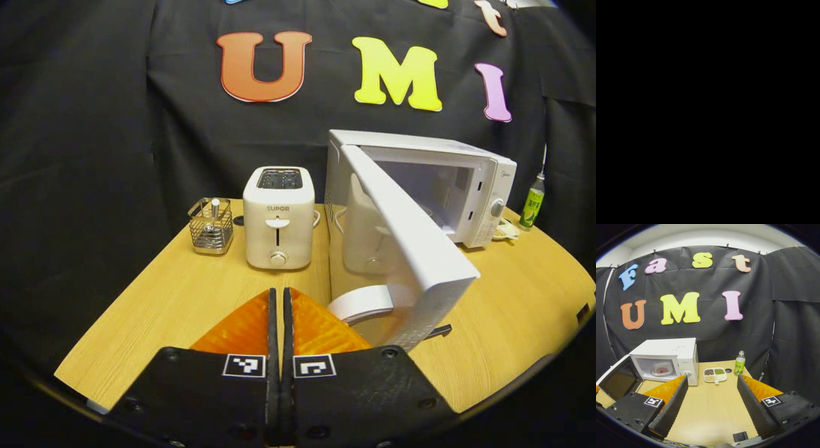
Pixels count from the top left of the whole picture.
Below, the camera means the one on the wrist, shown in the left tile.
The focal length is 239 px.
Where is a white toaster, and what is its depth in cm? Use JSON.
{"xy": [279, 217], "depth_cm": 37.9}
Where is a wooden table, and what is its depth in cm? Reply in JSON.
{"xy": [169, 305], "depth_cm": 31.0}
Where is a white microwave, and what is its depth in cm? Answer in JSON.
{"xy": [484, 175], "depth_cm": 38.6}
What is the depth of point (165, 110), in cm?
71.0
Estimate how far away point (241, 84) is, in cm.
70.8
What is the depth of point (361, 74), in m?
0.715
